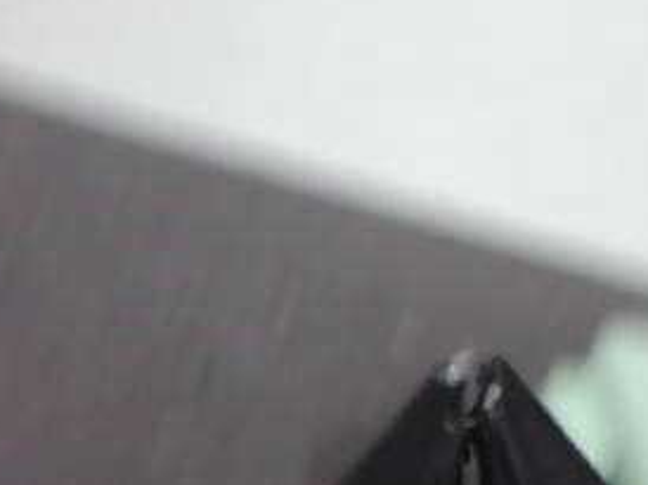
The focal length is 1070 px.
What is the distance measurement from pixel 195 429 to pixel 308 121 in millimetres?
329

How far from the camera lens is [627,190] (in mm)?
753

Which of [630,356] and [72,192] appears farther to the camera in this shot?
[72,192]

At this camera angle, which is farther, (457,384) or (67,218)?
(67,218)

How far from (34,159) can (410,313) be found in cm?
23.9

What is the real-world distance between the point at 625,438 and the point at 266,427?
0.163 m

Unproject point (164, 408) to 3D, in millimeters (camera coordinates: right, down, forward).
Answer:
(-63, 66, 460)

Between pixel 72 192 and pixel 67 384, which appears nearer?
pixel 67 384

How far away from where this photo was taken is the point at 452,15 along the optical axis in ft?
2.315

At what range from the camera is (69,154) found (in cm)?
67.7

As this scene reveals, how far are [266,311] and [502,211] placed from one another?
0.259 metres

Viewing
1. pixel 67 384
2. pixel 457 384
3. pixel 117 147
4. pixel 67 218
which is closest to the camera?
pixel 457 384

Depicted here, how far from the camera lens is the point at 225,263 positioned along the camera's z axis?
59.8 cm

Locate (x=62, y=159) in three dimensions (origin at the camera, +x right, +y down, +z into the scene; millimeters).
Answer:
(-154, -51, 669)

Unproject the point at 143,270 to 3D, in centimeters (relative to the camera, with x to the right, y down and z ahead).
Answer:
(-9.0, 1.3, 56.3)

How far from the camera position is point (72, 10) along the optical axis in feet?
2.356

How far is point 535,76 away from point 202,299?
0.299 m

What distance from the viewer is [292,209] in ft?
2.292

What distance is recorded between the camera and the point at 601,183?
2.465 feet

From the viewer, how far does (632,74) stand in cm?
72.0

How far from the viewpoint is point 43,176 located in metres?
0.640

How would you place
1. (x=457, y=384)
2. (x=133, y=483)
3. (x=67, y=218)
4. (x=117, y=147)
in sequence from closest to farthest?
(x=457, y=384) < (x=133, y=483) < (x=67, y=218) < (x=117, y=147)

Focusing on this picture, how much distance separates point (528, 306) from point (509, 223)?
12.0 cm
